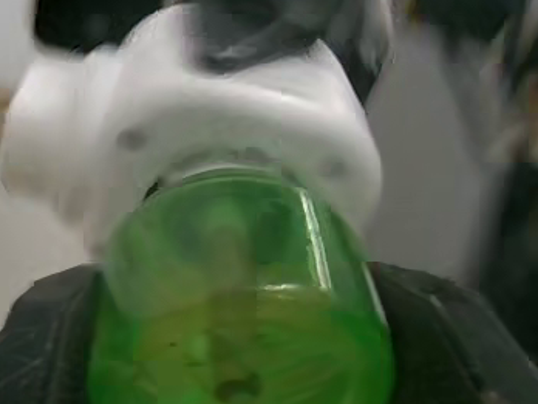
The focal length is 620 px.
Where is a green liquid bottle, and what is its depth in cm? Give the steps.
Pixel: (241, 359)
Opposite edges: (98, 322), (384, 322)
Span in pixels = 384 - 98 = 286 px
Actual span: about 3.9 cm
Distance from the camera = focal length * actual span / span in pixels = 620 * 3.9 / 286 = 8.5 cm
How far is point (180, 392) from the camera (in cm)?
8.3
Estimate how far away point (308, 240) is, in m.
0.09
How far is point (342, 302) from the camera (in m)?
0.08
